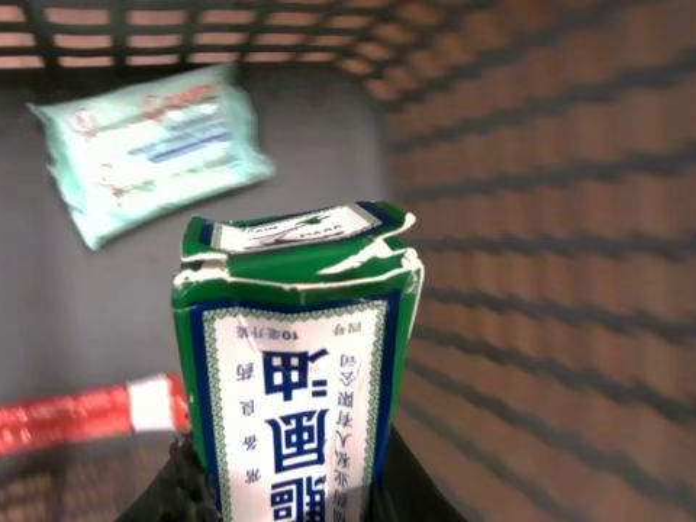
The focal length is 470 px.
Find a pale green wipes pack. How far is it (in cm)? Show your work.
Position in the image: (152, 145)
Opposite edges: (57, 179), (249, 107)
Size in the image = sqrt((249 - 57)^2 + (179 - 107)^2) = 205 px
Physical size: about 12.0 cm
Depth = focal length * physical size / size in the image = 470 * 12.0 / 205 = 27.5 cm
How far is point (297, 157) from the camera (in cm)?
33.4
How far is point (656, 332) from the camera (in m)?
0.198
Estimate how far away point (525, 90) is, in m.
0.235
